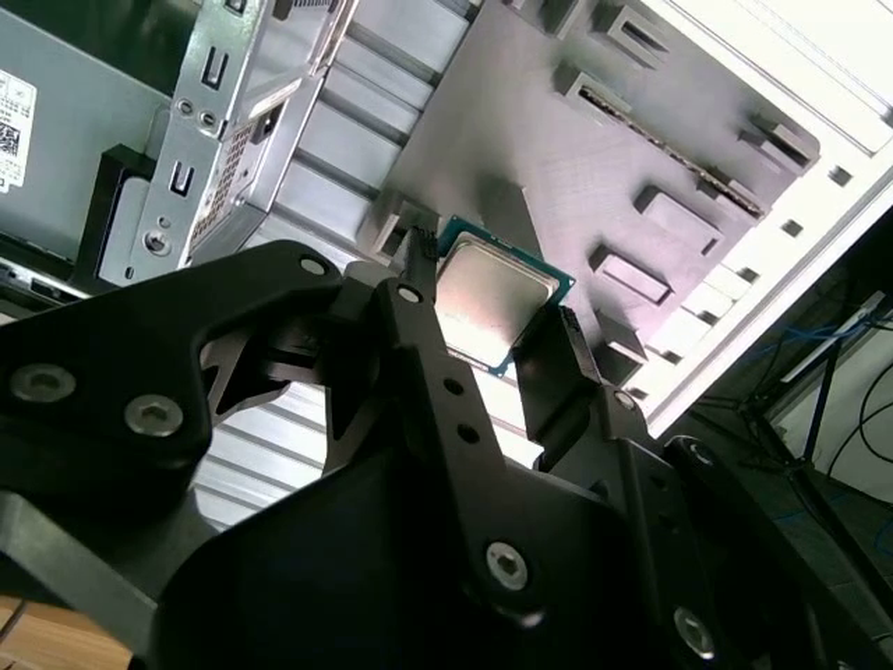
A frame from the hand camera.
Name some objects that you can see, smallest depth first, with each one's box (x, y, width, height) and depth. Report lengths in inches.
- metal drive bracket: [116, 0, 156, 286]; 6.2 in
- black cable: [801, 339, 42, 123]; 45.0 in

